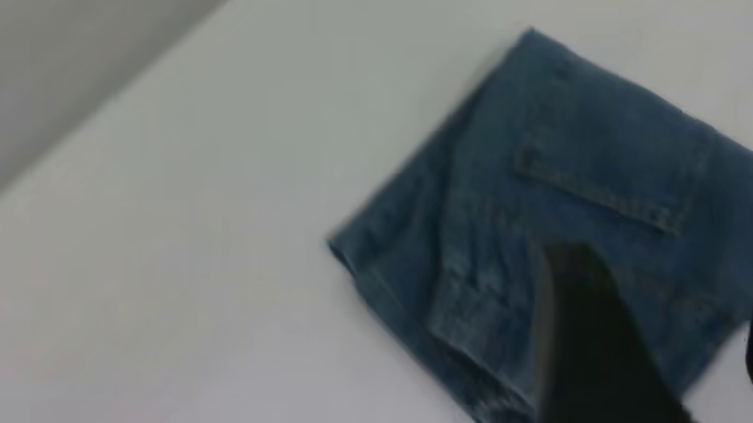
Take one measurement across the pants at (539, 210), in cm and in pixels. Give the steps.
True size: about 25.0 cm
Edge pixels: (446, 121), (706, 368)
Apparent size = sqrt((706 - 446)^2 + (368 - 121)^2) = 359 px
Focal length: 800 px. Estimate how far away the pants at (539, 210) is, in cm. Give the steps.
Depth = focal length * true size / apparent size = 800 * 25.0 / 359 = 55.7 cm
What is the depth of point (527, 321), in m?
0.516
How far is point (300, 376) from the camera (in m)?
0.556
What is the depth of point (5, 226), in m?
0.645
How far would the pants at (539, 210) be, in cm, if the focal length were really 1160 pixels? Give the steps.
Depth = focal length * true size / apparent size = 1160 * 25.0 / 359 = 80.8 cm
